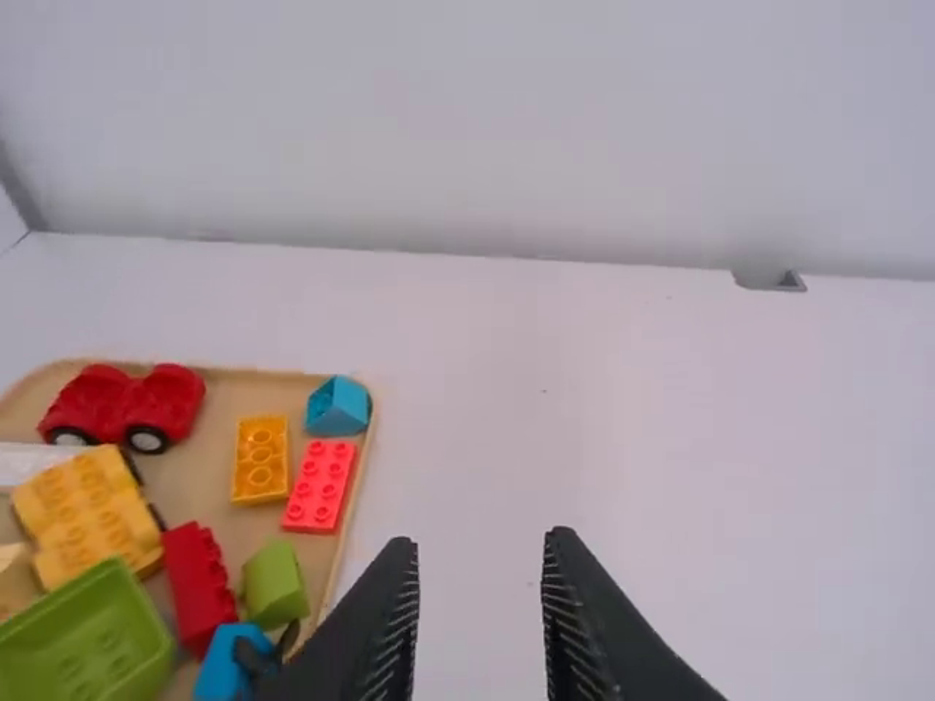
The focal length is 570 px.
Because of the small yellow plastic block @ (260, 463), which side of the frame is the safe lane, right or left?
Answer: Right
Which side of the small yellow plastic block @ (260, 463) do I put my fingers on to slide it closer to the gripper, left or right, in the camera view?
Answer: Left
